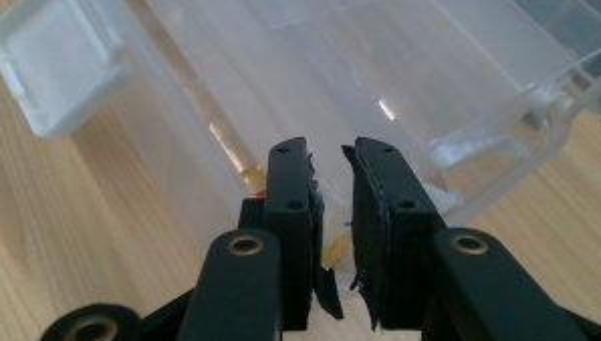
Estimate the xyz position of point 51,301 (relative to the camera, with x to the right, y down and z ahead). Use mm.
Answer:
(-115, 60, 204)

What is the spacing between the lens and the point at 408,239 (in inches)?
3.05

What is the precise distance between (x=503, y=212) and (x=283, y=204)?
281 millimetres

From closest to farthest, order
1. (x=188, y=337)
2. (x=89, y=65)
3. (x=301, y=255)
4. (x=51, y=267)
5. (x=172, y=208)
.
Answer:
(x=188, y=337)
(x=301, y=255)
(x=89, y=65)
(x=51, y=267)
(x=172, y=208)

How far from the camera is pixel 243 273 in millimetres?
65

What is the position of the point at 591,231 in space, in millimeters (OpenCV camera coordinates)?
(220, 45, 335)

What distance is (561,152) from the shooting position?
14.52 inches

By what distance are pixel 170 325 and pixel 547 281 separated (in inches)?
11.82

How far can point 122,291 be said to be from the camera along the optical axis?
0.708 ft

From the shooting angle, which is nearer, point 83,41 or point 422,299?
point 422,299

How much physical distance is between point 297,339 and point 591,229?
0.818 feet

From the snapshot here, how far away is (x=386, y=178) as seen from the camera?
86mm

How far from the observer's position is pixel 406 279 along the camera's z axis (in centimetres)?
7.9

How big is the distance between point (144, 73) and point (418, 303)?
138 mm

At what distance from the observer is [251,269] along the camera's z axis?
2.60 inches

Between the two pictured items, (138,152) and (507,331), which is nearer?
(507,331)

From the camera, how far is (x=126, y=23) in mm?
170

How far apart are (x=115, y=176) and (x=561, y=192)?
1.064 feet

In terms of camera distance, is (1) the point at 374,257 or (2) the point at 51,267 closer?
(1) the point at 374,257

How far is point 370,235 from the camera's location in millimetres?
85

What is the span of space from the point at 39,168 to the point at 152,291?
0.09m

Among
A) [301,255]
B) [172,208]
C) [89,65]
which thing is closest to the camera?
[301,255]

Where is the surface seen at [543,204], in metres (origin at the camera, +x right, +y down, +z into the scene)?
(0.183, 0.025, 0.333)
